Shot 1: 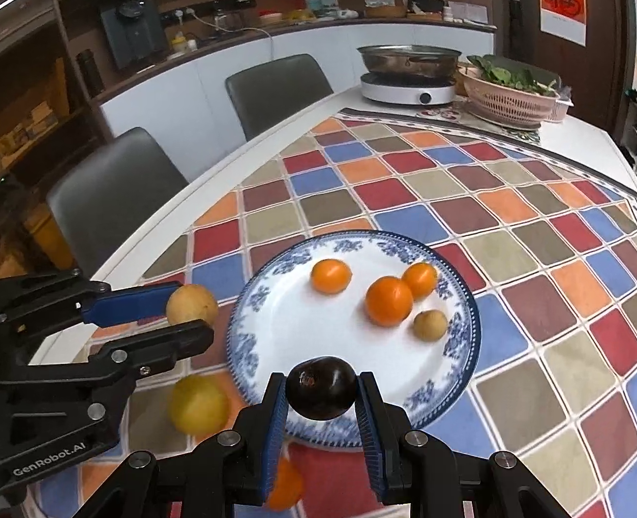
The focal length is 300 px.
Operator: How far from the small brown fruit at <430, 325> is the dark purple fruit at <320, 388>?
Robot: approximately 150 millimetres
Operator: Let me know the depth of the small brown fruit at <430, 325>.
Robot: approximately 220 millimetres
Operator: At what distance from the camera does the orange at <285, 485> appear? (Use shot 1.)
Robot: approximately 142 millimetres
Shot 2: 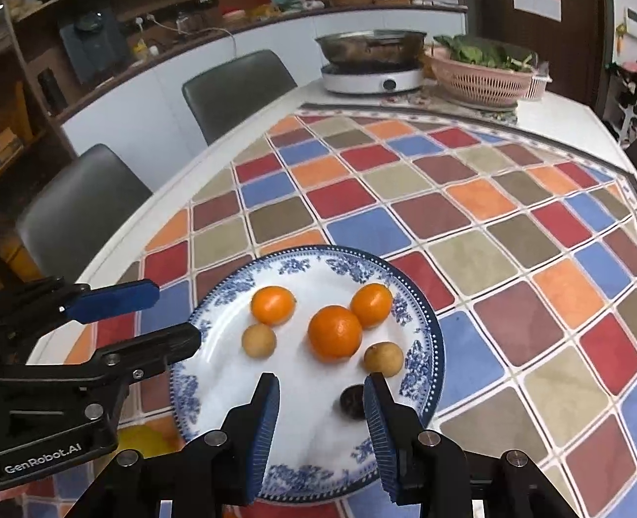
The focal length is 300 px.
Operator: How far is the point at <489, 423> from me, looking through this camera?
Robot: approximately 162 millimetres
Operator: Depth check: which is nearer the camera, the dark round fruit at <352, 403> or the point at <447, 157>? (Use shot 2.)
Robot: the dark round fruit at <352, 403>
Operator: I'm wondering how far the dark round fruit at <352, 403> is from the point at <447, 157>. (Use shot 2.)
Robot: approximately 358 millimetres
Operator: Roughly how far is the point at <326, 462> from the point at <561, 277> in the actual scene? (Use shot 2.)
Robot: approximately 269 millimetres
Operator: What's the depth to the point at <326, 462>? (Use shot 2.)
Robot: approximately 161 millimetres
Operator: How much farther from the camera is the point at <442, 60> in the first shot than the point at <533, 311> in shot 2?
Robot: 324 millimetres
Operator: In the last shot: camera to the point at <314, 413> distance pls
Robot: approximately 190 millimetres
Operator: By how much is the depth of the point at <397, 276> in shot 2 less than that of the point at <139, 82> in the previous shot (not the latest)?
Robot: 492 millimetres
